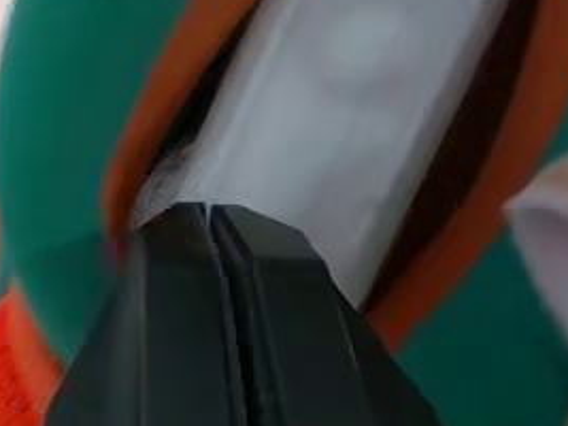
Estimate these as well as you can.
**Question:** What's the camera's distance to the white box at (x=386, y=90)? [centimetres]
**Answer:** About 10.0 cm.

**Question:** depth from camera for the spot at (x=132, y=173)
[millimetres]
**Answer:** It's 104 mm away.

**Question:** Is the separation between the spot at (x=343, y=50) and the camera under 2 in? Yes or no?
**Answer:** no

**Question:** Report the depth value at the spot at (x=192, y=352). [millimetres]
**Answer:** It's roughly 66 mm from the lens.

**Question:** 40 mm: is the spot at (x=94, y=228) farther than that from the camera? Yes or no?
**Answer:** yes

